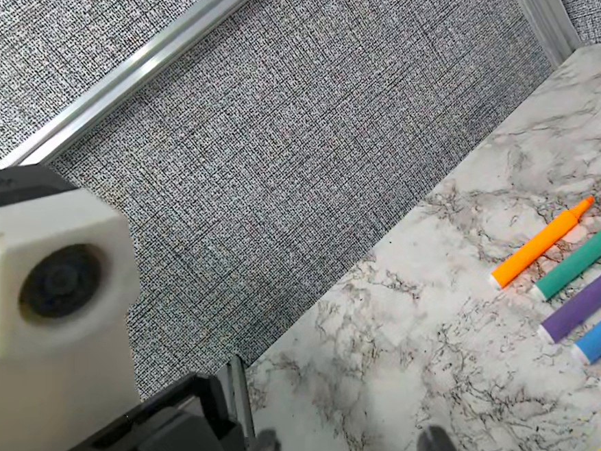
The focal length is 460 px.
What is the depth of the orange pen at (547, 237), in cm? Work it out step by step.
Real size ≈ 12.0 cm
Edges: (494, 283), (593, 198)
Size in the image = √((593 - 494)² + (283 - 198)²) = 130 px
Distance from the camera = focal length × real size / size in the image = 460 × 12.0 / 130 = 42.5 cm
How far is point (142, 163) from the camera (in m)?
0.64
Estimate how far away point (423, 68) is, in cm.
75.3
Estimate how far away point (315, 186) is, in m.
0.72
